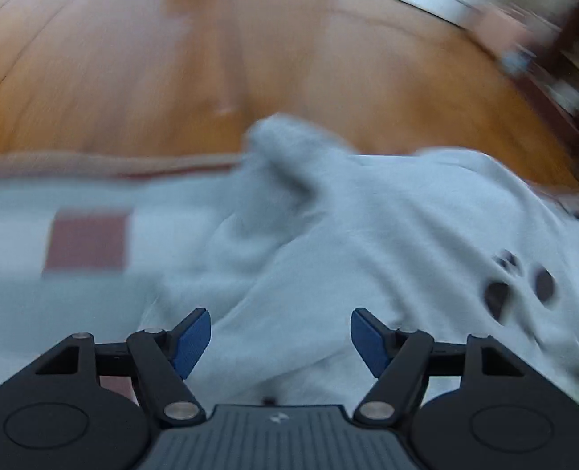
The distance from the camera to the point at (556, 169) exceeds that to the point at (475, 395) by 575mm.
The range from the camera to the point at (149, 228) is 240mm.
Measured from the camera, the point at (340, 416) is 60mm away.
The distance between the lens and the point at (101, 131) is 288mm.
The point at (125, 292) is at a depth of 209mm.
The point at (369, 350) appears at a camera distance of 115mm.
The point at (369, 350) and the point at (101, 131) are 316mm apart.
